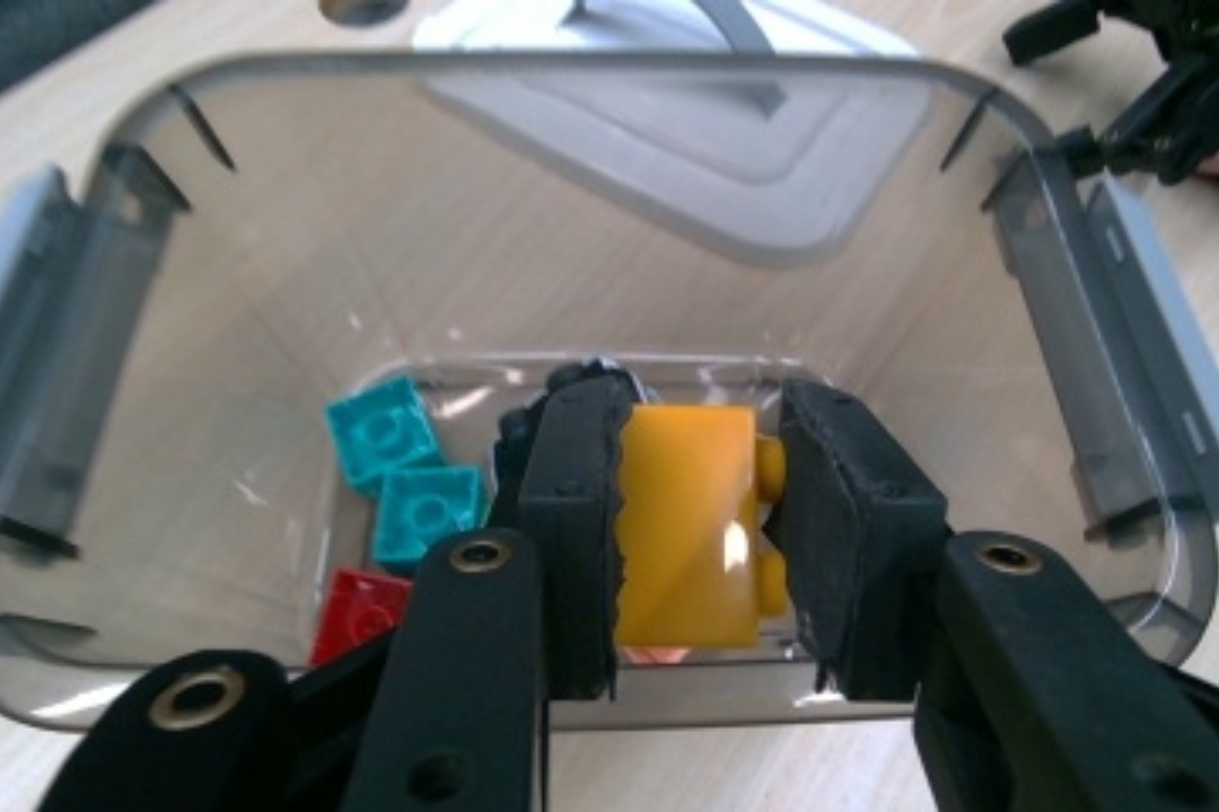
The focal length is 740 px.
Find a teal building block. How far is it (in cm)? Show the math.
Location: (384, 438)
Edge pixels: (340, 454), (424, 420)
Span in the image = √((424 - 340)² + (454 - 420)²) = 91 px
Physical span ≈ 3.1 cm
Distance from the camera = focal length · physical span / span in the image = 740 · 3.1 / 91 = 25.2 cm
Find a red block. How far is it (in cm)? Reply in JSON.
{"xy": [364, 607], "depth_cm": 22.7}
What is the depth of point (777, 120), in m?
0.210
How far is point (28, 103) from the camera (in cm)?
36.1
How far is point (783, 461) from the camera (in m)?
0.115
